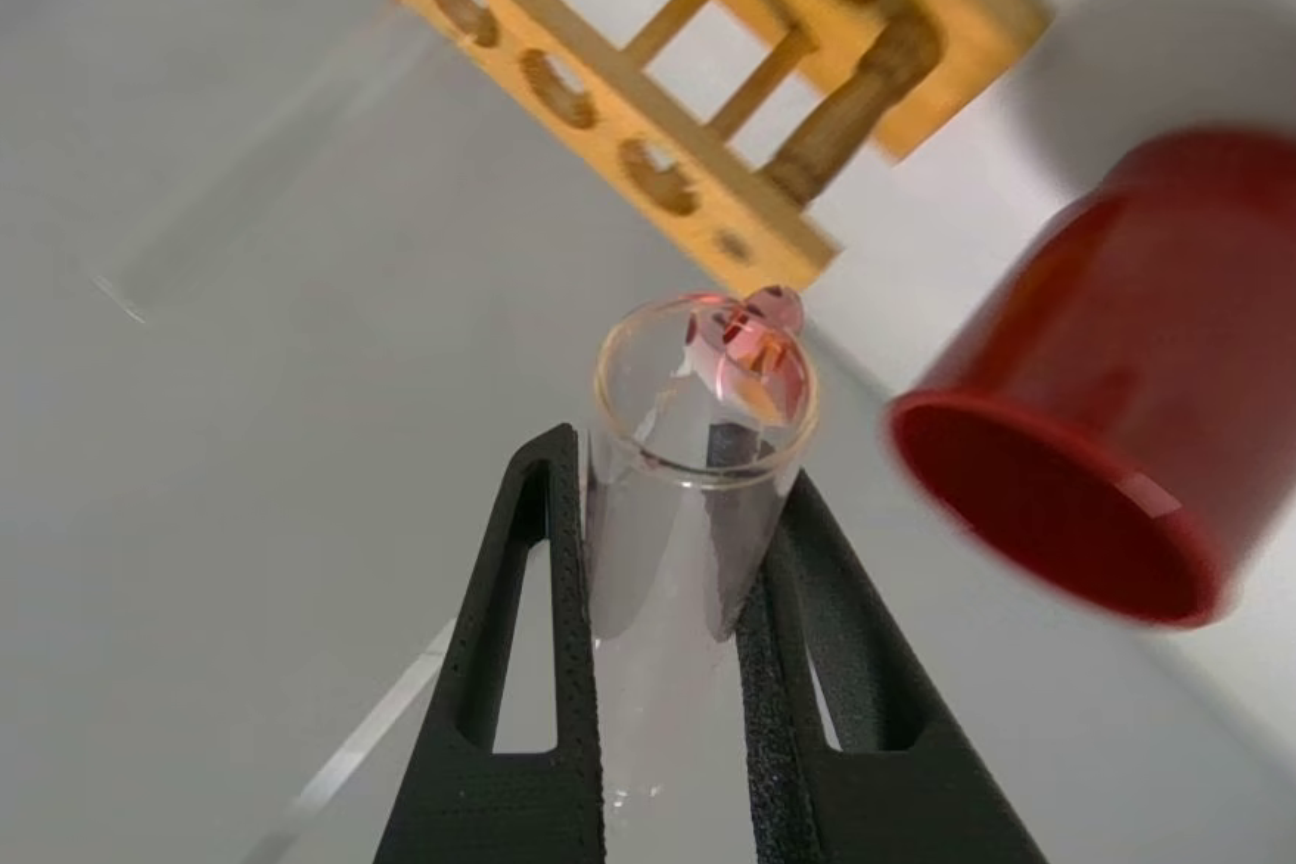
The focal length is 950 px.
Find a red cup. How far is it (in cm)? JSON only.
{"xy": [1118, 420], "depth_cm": 18.3}
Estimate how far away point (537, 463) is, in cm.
12.5
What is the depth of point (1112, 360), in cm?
19.0
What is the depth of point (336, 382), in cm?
41.4
